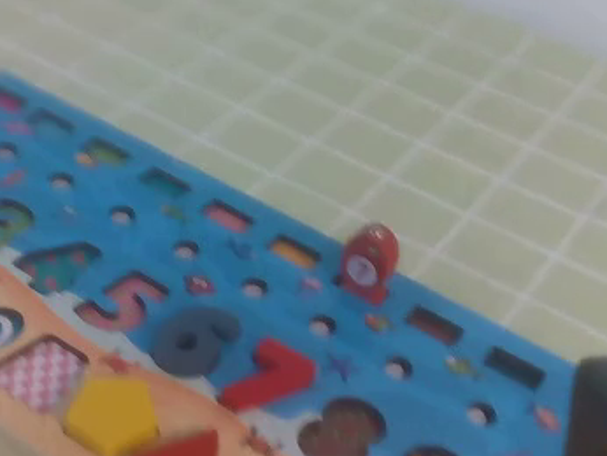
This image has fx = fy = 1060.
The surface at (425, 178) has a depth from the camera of 574 mm.
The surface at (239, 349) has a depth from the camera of 450 mm.
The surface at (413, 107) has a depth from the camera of 626 mm.
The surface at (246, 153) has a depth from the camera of 570 mm.
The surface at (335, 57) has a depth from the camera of 660 mm.
